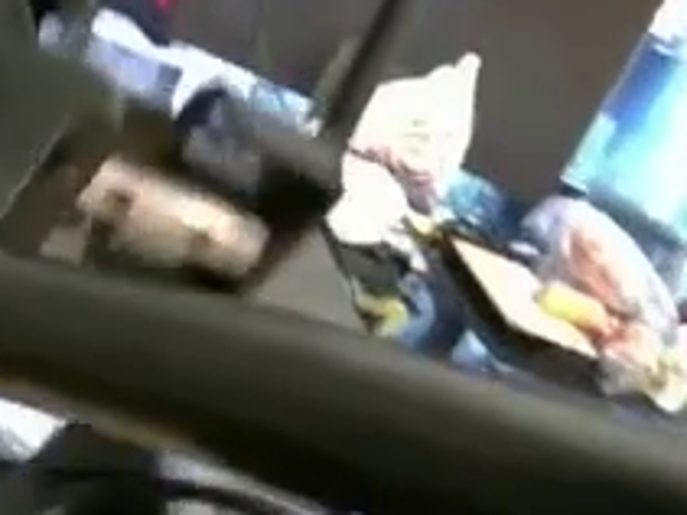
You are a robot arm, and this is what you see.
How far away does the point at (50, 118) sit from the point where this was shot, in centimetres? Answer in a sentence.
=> The point at (50, 118) has a depth from the camera of 16.3 centimetres.
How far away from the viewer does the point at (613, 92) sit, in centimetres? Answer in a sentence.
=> From the lens, the point at (613, 92) is about 351.6 centimetres away.
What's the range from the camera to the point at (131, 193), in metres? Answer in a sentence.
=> The distance between the lens and the point at (131, 193) is 0.203 metres.
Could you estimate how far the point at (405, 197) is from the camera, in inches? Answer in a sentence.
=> From where the picture was taken, the point at (405, 197) is about 113.0 inches away.
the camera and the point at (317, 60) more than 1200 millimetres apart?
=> Yes.
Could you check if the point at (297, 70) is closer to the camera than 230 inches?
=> Yes.
